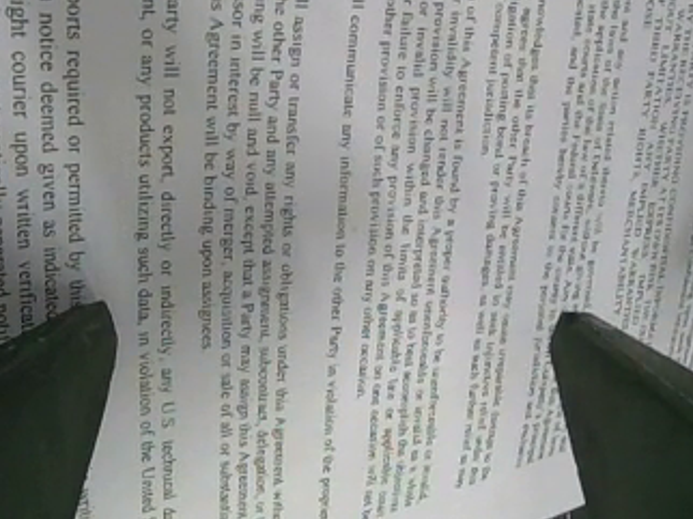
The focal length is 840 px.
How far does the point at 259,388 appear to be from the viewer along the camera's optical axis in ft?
0.582

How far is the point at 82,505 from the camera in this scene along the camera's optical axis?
6.38 inches

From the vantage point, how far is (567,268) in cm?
22.2

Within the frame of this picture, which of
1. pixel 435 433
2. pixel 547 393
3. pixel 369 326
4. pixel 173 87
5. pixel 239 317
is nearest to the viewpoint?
pixel 173 87

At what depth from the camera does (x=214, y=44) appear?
0.488ft

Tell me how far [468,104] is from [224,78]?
2.36 inches

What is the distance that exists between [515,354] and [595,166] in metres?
0.053

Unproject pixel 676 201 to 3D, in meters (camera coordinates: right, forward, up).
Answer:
(0.095, 0.241, 0.017)

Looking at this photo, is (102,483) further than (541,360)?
No

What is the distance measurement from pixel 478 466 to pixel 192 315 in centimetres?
10.1

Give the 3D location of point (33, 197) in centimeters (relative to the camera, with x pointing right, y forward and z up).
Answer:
(-5.2, 13.9, 1.1)

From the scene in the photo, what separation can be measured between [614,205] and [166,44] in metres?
0.133

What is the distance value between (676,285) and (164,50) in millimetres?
177

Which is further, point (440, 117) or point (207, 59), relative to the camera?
point (440, 117)

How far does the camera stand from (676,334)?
0.860ft

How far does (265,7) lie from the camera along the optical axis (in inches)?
5.98

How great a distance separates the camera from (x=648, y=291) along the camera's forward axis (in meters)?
0.246

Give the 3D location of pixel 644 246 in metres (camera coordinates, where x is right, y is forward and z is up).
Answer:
(0.085, 0.238, 0.004)

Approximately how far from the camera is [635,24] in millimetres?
209

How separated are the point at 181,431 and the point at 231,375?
0.015 metres

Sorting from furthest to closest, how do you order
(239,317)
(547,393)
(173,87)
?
(547,393), (239,317), (173,87)

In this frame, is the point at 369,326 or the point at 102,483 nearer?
the point at 102,483

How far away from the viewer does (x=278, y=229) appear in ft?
0.551
